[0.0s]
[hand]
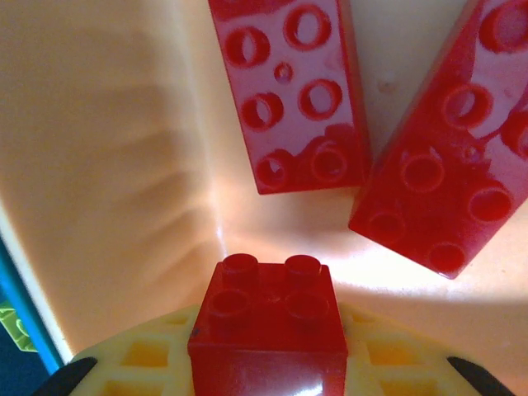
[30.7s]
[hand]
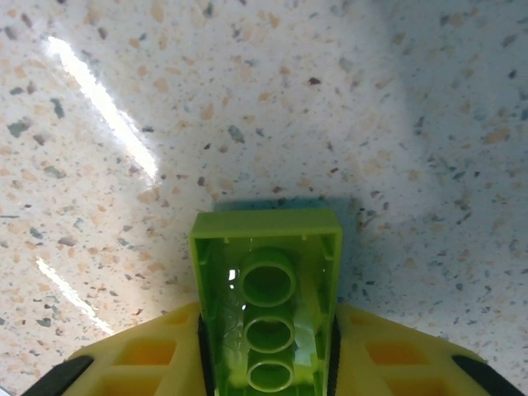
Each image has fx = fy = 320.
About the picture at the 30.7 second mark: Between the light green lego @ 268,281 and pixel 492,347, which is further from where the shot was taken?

pixel 492,347

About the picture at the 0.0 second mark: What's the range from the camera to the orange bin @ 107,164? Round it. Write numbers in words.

nine centimetres

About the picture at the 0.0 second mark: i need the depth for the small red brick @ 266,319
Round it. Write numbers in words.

seven centimetres

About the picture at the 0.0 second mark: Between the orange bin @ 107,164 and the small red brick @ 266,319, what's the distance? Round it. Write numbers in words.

six centimetres

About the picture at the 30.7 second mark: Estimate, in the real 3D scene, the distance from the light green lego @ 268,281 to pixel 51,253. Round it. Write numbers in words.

six centimetres

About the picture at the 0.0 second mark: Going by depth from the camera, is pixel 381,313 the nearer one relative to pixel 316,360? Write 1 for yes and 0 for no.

0

